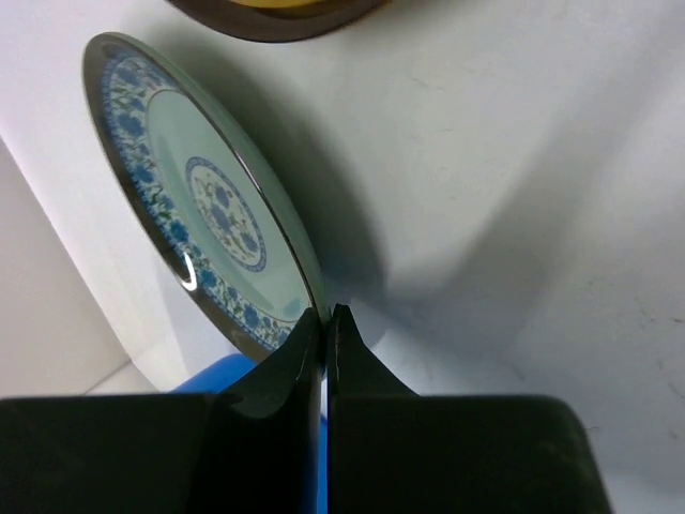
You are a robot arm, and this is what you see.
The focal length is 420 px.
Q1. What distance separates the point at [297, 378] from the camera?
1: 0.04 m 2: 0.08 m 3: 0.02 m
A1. 2

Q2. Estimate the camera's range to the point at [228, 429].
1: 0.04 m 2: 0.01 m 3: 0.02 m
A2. 1

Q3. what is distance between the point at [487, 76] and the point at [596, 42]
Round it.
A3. 0.02 m

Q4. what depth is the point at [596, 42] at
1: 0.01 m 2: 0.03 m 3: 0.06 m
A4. 3

